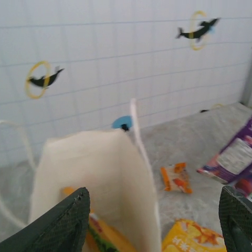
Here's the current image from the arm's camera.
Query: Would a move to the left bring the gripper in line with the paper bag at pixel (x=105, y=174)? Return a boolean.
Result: True
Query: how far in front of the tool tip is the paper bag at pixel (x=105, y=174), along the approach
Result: 23.1 centimetres
